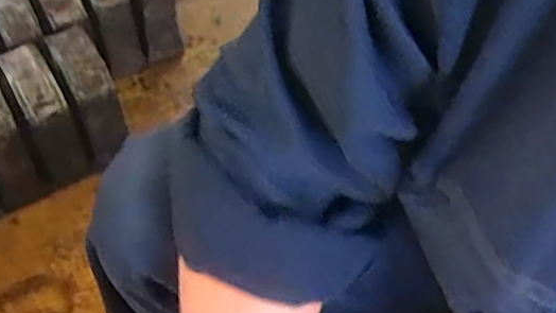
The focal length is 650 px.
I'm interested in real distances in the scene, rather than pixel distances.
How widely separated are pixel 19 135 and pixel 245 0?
1.639 feet

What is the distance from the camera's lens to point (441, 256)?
0.288m

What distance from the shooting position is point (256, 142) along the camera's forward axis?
0.292 metres

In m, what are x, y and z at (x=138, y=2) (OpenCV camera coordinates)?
(-0.225, -0.247, 1.040)

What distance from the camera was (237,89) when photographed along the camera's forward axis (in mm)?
299

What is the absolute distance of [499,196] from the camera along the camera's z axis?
0.830 ft

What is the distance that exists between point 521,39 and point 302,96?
9.0 cm

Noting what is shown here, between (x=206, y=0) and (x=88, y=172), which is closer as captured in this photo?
(x=88, y=172)

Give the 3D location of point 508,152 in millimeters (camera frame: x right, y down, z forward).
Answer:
(87, -1, 250)

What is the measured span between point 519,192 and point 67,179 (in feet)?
2.779

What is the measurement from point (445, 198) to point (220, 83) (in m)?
0.117

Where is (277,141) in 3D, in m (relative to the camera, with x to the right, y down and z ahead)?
(0.000, -0.007, 0.288)

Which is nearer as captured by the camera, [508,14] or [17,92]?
[508,14]

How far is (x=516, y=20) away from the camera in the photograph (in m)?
0.219

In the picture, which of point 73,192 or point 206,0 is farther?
point 206,0

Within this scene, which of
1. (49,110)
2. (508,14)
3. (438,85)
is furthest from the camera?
(49,110)

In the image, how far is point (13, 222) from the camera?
0.956m

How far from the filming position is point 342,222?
31.7 centimetres

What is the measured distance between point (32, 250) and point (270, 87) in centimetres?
77.7

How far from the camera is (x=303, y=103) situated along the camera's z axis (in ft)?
0.916

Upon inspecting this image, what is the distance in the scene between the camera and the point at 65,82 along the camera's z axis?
0.917 meters

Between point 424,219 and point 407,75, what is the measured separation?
0.068 m

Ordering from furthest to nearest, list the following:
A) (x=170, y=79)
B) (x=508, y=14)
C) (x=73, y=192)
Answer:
(x=170, y=79), (x=73, y=192), (x=508, y=14)
